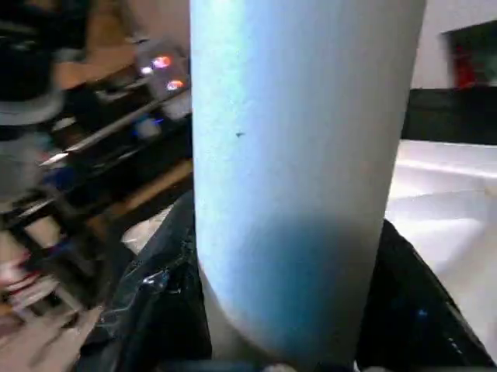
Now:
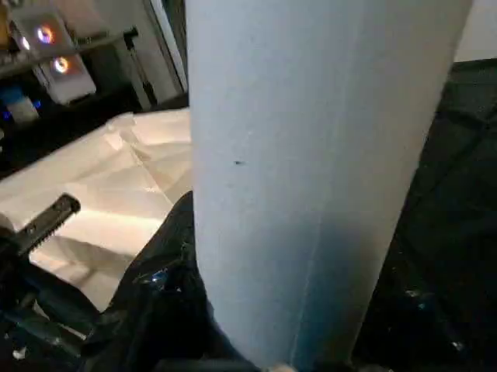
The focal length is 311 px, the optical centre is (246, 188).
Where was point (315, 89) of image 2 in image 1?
out of view
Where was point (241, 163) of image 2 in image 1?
moved
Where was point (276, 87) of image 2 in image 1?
out of view
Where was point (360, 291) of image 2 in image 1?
on the gripper
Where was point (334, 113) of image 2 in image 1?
out of view
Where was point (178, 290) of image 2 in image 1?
on the gripper
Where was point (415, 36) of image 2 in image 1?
out of view
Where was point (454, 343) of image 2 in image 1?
on the gripper
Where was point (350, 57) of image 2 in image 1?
out of view
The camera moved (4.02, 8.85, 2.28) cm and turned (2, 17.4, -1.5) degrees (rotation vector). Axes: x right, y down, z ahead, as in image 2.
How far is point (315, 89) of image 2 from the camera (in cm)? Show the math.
Match in image 1: out of view, so can't triangulate
Depth ≈ 4.2 cm
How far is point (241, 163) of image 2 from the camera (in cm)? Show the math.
Match in image 1: it moved, so can't triangulate
Depth ≈ 5.0 cm
